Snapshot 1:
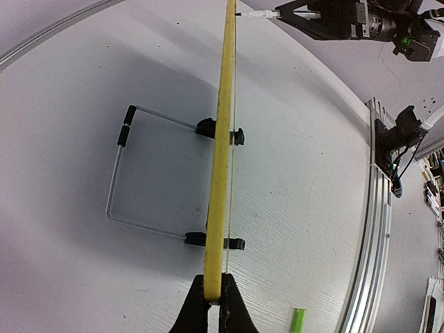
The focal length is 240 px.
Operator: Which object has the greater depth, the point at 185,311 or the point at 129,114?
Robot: The point at 129,114.
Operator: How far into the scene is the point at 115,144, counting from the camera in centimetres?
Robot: 28.3 cm.
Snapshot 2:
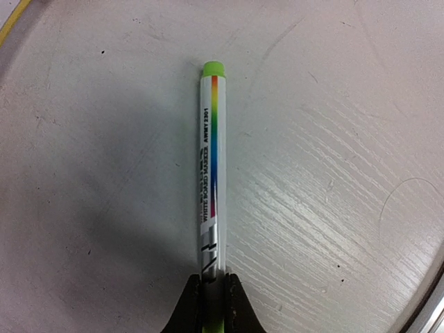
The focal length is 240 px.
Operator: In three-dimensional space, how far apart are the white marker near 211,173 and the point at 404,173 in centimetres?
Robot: 10.3 cm.
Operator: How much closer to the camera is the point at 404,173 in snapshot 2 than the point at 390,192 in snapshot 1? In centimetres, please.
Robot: 39.5 cm.
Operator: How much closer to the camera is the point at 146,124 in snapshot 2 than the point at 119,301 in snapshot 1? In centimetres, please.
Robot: 10.9 cm.
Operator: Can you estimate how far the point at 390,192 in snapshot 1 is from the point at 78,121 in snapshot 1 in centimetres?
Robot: 68.6 cm.
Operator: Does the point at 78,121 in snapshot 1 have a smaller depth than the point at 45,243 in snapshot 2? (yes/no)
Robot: No.
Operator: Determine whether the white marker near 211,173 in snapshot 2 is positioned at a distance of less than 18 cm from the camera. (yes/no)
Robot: Yes.
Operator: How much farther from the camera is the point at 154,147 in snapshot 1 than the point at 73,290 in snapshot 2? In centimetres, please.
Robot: 20.7 cm.
